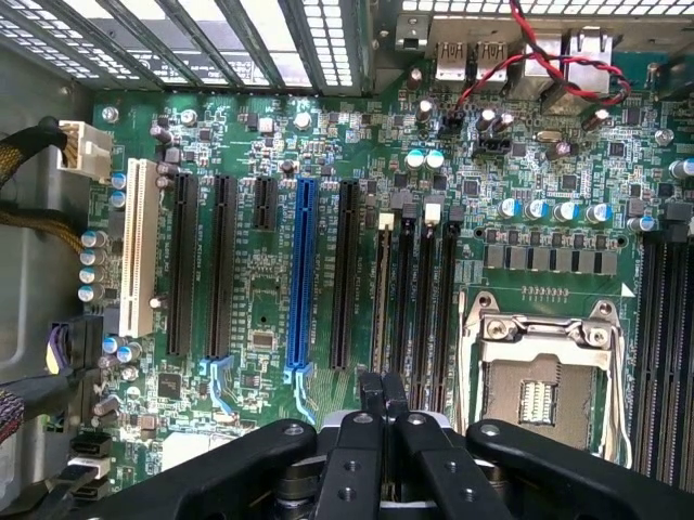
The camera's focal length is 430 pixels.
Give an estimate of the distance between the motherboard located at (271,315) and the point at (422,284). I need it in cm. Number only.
7.6
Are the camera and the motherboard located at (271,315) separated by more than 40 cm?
No.
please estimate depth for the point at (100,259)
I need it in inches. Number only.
8.4
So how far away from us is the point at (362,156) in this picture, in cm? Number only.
20.8
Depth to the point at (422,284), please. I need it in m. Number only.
0.202
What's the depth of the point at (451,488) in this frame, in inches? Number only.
3.0
